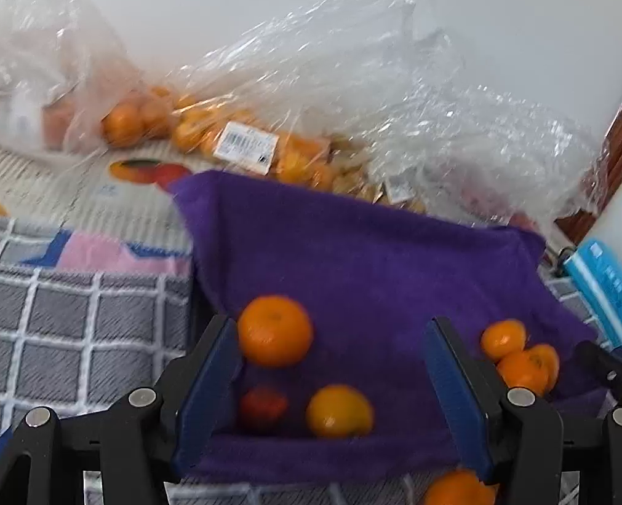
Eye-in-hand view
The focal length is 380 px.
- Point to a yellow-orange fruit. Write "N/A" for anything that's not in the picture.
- (x=339, y=410)
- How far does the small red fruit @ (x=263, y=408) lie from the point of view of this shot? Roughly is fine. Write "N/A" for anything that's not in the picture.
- Roughly 167 mm from the viewpoint.
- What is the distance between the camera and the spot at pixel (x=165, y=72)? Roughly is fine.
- Roughly 360 mm from the viewpoint.
